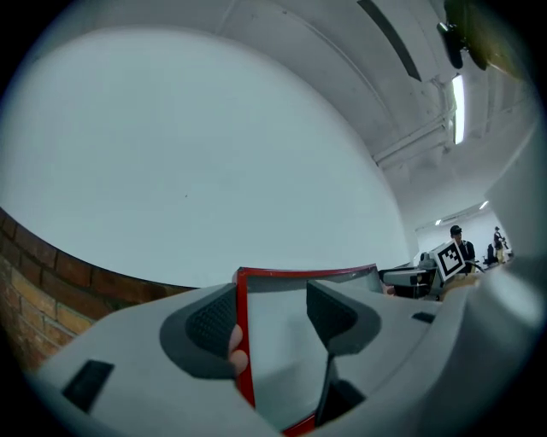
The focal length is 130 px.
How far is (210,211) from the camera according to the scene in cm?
16.4

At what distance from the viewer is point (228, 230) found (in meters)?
0.170

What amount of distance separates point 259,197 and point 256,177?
4.1cm

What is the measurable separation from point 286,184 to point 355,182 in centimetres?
49.2

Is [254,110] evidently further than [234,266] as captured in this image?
Yes

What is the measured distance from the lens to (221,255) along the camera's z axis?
15.6 centimetres

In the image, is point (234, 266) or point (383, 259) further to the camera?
point (383, 259)

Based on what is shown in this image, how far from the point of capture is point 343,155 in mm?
576

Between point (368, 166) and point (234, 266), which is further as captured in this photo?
point (368, 166)

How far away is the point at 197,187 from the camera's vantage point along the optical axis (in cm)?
16.1

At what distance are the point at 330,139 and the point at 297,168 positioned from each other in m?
0.425

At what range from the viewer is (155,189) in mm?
128

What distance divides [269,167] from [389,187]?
2.385 meters

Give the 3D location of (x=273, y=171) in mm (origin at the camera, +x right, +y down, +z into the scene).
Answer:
(1, -96, 254)

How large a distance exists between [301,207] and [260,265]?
0.486 feet

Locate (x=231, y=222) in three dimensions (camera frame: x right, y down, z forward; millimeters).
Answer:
(-59, 5, 176)

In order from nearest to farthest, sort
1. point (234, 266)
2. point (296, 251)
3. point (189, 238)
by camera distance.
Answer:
point (189, 238) < point (234, 266) < point (296, 251)

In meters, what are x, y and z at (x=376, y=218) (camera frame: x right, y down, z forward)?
(0.582, -0.004, 0.616)

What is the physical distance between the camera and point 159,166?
0.447ft

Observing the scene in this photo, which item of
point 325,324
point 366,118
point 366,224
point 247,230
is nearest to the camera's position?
point 325,324

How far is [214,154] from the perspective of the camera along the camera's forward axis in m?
0.191

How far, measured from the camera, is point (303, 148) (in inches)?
14.15

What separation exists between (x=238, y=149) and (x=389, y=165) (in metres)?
2.743
